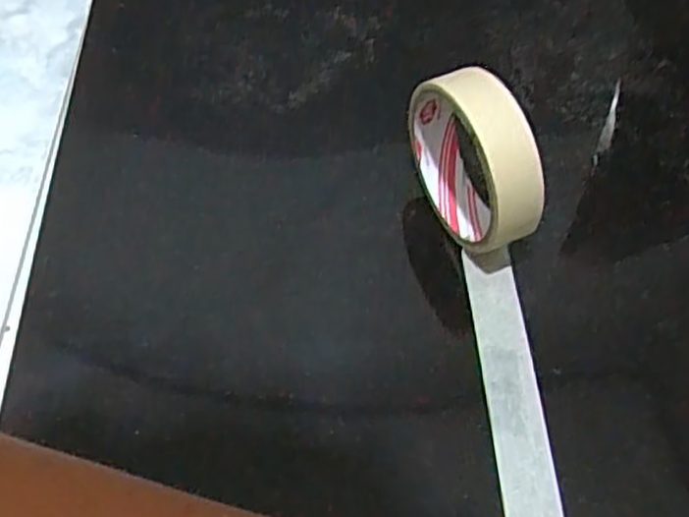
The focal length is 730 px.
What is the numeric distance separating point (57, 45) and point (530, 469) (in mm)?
400

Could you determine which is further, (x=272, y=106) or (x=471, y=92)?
(x=272, y=106)

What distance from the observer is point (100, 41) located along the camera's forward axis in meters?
0.481

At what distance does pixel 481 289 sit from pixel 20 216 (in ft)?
0.882

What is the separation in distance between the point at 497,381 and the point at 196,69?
283 millimetres

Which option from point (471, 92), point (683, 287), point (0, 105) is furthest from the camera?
point (683, 287)

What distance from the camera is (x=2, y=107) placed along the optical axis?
1.524ft

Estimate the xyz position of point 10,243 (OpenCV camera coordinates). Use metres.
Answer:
(-0.199, -0.009, 0.436)

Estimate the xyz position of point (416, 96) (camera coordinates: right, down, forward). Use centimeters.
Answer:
(3.7, -8.2, 37.3)

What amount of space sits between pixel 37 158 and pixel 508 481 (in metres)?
0.319

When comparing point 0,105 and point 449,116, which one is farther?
point 0,105

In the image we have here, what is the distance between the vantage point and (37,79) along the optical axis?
0.477 metres

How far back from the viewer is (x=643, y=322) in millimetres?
544

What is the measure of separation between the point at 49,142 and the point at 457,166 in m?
0.247

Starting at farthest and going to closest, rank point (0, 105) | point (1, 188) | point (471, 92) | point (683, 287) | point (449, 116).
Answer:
point (683, 287) → point (0, 105) → point (1, 188) → point (449, 116) → point (471, 92)

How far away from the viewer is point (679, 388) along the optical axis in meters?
0.541

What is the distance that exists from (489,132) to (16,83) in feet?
1.056

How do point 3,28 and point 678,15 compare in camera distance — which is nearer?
point 678,15

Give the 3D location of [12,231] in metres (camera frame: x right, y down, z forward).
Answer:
(-0.197, -0.016, 0.432)

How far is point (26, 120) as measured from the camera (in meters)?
0.456

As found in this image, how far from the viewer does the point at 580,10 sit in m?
0.488

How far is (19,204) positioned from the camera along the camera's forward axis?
0.425m

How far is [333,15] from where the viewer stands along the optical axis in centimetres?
49.2
